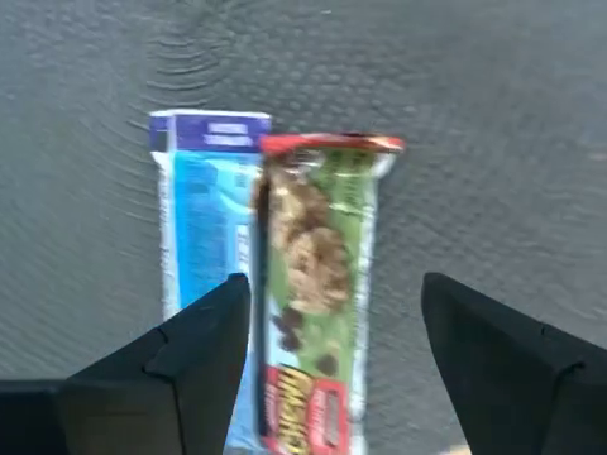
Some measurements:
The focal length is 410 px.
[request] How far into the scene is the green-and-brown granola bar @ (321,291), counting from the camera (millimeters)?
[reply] 130 mm
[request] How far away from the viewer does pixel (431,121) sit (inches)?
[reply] 5.1 in
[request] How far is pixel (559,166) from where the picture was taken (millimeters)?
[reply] 126 mm
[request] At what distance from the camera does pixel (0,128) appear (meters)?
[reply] 0.155 m
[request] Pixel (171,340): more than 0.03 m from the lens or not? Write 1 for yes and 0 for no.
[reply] 1
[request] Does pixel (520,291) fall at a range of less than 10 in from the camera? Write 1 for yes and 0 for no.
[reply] 1
